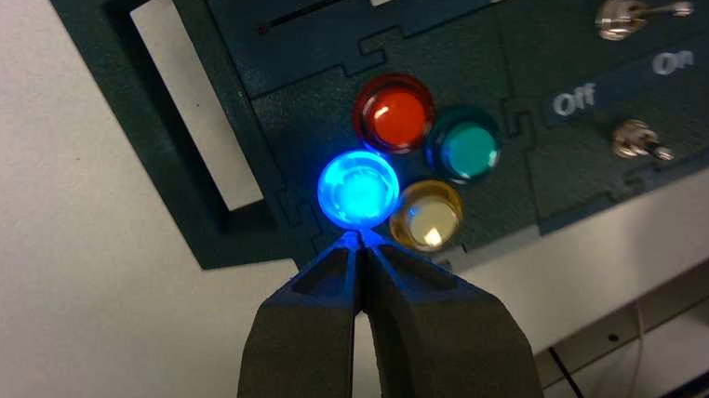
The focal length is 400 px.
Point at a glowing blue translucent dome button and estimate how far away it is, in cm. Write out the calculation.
Pixel: (359, 190)
Edge pixels: (319, 203), (396, 177)
Size in pixels = √((396 - 319)² + (203 - 177)²) = 81 px
Actual size ≈ 3.2 cm
Depth = focal length × actual size / size in pixels = 400 × 3.2 / 81 = 15.8 cm
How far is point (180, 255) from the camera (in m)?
0.257
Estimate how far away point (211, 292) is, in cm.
26.8
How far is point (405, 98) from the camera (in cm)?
14.9
